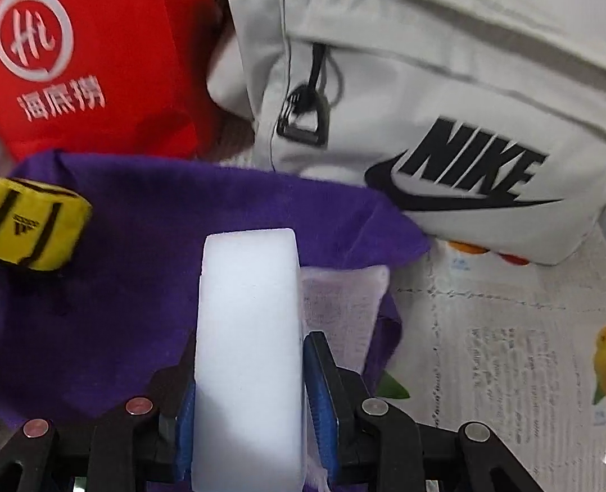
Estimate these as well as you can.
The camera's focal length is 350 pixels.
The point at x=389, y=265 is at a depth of 18.8 cm.
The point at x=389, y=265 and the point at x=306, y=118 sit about 9.9 cm from each other.
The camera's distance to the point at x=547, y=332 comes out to 20.4 cm.
